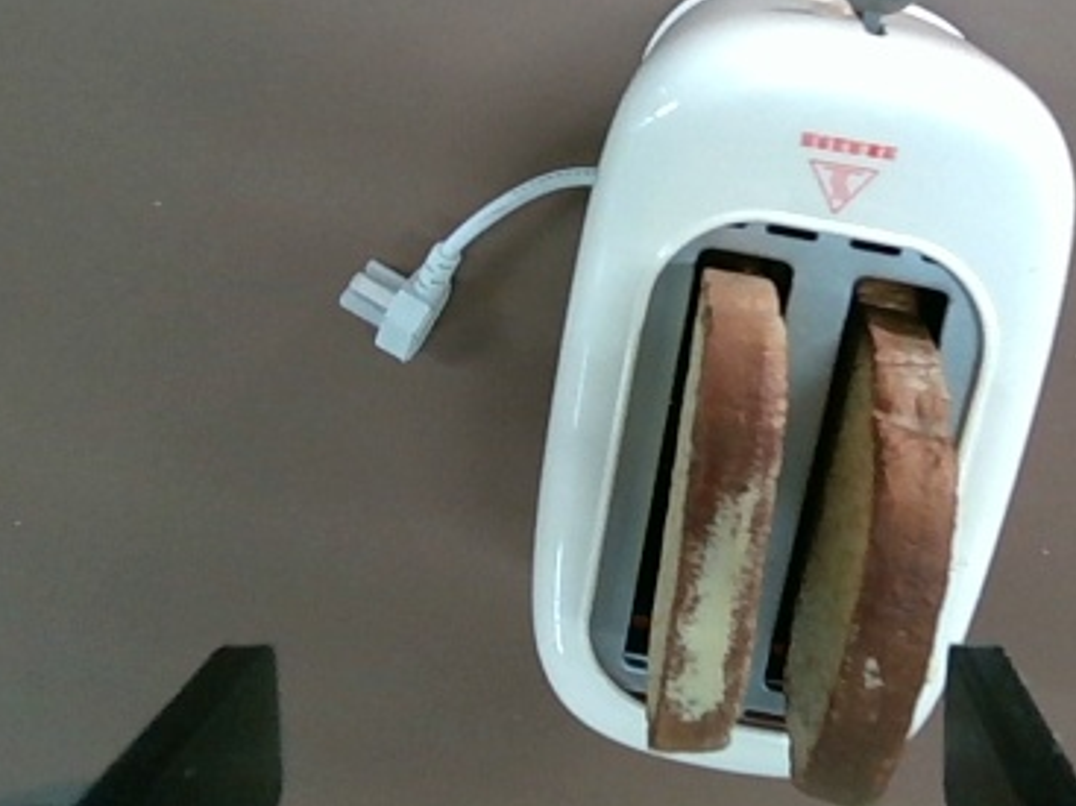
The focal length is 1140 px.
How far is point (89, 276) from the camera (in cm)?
47.6
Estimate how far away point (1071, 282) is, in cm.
45.6
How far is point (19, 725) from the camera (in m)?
0.540
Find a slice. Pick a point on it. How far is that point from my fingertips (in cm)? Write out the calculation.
Where the fingertips would meet: at (615, 664), depth ≈ 16.4 cm
Slice: at (731, 414), depth ≈ 22.6 cm
Ahead = object depth − fingertip depth = 22.6 − 16.4 = 6.2 cm
Right of the fingertips ≈ 1.9 cm
Down from the fingertips ≈ -2.7 cm
Total distance = √(ahead² + right² + down²) = √(6.2² + 1.9² + (-2.7)²) = 7.0 cm
